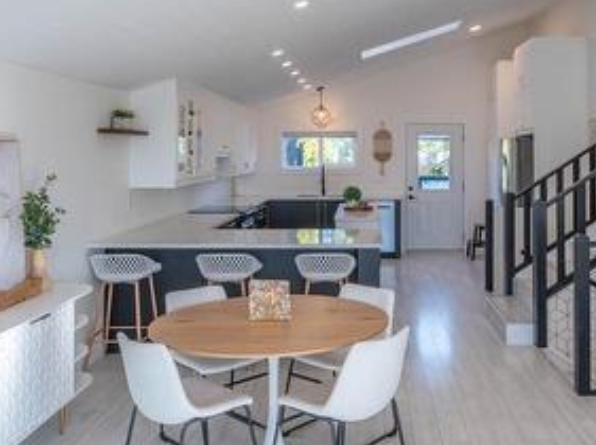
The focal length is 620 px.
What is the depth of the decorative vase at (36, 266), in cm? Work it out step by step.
Edge pixels: (37, 249), (37, 279)
True span ≈ 17.1 cm
Span in pixels = 279 - 249 = 30 px
Distance from the camera = focal length * true span / span in pixels = 620 * 17.1 / 30 = 353.4 cm
